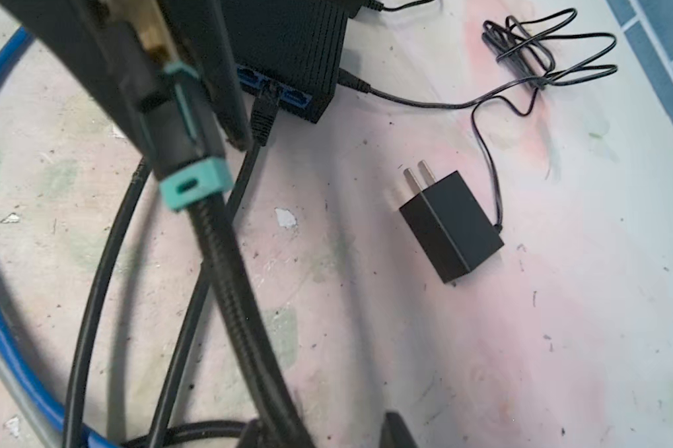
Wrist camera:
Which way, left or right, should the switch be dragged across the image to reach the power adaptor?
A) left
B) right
B)
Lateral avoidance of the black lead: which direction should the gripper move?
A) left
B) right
B)
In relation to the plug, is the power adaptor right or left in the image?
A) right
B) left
A)
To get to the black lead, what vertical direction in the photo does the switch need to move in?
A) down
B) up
A)
